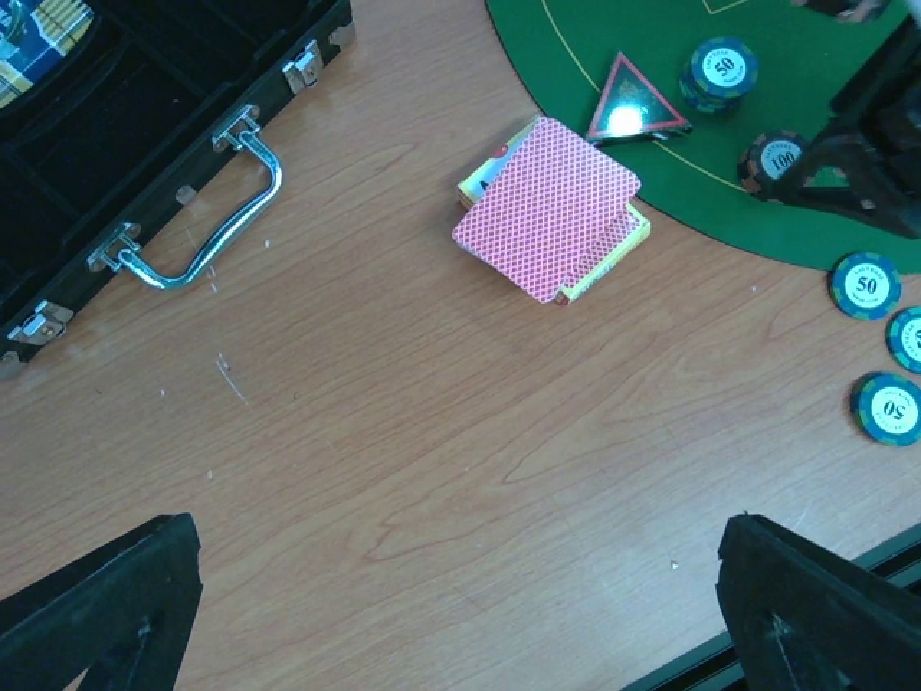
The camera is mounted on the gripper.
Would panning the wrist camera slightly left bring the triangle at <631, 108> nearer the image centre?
No.
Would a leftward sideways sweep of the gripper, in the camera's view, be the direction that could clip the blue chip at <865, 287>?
No.
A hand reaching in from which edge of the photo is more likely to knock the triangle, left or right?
Right.
